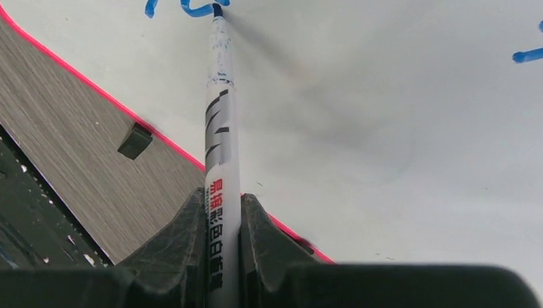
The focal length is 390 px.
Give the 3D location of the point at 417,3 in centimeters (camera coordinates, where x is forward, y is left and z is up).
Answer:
(11.1, -4.0, 4.1)

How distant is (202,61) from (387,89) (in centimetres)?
8.0

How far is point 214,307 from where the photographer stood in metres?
0.09

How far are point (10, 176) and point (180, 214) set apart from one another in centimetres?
22.2

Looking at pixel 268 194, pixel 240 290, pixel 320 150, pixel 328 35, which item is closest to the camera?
pixel 240 290

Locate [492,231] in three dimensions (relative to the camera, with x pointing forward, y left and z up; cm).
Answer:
(18.7, -9.9, -3.5)

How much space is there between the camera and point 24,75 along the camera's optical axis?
244 mm

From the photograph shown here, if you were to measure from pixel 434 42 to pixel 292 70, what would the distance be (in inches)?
2.07

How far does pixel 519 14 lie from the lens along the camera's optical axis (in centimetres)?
10.3

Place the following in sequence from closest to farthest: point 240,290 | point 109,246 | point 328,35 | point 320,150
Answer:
point 240,290 < point 328,35 < point 320,150 < point 109,246

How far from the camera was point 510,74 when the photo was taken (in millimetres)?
118

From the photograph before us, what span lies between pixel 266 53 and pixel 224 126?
0.05m

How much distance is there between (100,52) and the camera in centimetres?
19.9

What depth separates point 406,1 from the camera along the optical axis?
112mm

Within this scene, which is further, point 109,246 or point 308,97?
point 109,246

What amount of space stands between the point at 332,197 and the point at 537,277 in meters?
0.10

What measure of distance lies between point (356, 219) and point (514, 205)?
0.09 m

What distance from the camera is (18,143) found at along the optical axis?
259 mm

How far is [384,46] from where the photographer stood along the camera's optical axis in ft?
0.42

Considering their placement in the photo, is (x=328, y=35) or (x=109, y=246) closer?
(x=328, y=35)

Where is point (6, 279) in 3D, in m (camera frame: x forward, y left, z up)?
(0.032, 0.023, -0.011)

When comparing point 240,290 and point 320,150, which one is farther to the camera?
point 320,150

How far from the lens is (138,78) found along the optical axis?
0.677 ft
